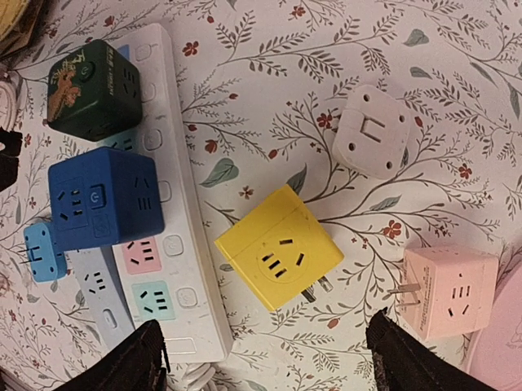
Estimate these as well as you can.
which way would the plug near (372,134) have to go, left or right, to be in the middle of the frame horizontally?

Left.

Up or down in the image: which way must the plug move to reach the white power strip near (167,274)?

Down.

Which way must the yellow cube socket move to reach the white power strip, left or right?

Left.

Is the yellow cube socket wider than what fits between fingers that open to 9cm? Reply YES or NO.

NO.

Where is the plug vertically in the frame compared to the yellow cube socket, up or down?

Up.

